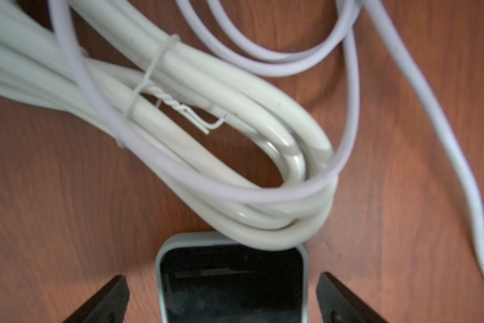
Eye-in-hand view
**how much left or right till im lined up with the phone seen at 232,290
Report lengths in cm. Format: JSON Count right as positive.**
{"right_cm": 0.4}

**For the hand to aim right at the phone seen at 232,290, up or down according to its camera? Format: JSON**
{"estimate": "down"}

